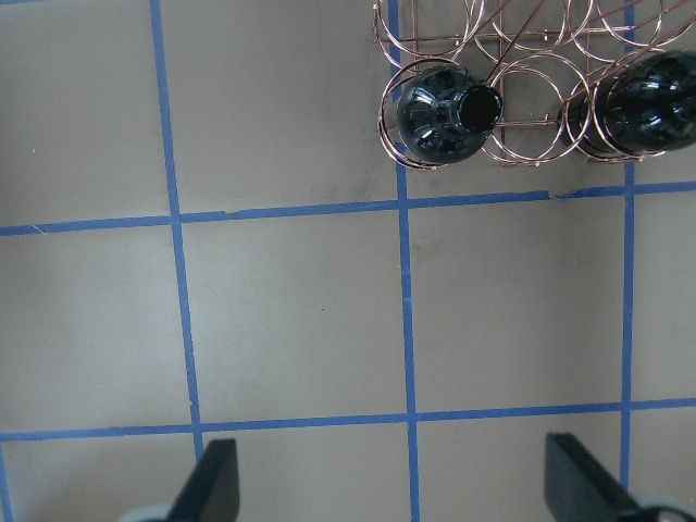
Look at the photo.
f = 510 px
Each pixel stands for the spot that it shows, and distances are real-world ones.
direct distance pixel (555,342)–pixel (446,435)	6.3 inches
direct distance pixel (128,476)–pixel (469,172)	20.4 inches
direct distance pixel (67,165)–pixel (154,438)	12.5 inches
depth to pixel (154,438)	22.8 inches
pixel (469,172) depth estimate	20.9 inches
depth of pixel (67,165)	21.2 inches
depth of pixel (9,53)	20.6 inches
